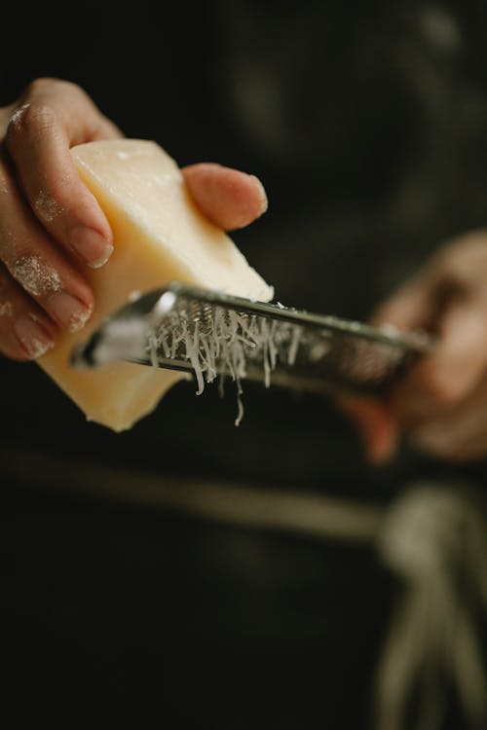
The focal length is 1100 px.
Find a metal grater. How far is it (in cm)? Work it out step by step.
Pixel: (249, 344)
Opposite edges: (94, 332), (425, 352)
Span in the image = sqrt((425 - 94)**2 + (352 - 332)**2) = 332 px
Actual span ~ 9.9 cm
Depth = focal length * actual span / span in the image = 1100 * 9.9 / 332 = 32.8 cm
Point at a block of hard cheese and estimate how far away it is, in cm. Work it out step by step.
Pixel: (144, 268)
Opposite edges: (115, 428), (162, 151)
Span in the image = sqrt((162 - 115)**2 + (428 - 151)**2) = 281 px
Actual span ~ 8.5 cm
Depth = focal length * actual span / span in the image = 1100 * 8.5 / 281 = 33.3 cm
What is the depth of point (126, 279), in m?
0.324
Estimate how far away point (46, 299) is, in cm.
32.2
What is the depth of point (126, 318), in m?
0.272
